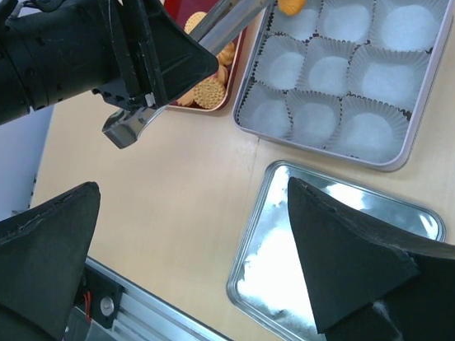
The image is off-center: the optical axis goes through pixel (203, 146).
Q1. In inches, how far is the orange cookie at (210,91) from the fingertips along x, y and z, given camera axes x right, y down, z forward? Positive values mean it lies in that axis's positive direction from the fingertips.
A1. (0.6, -3.7, 11.7)

Q2. position of the white fluted paper cup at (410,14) wrt camera, x right, y down, z forward, units inches?
A2. (8.2, -5.2, 12.7)

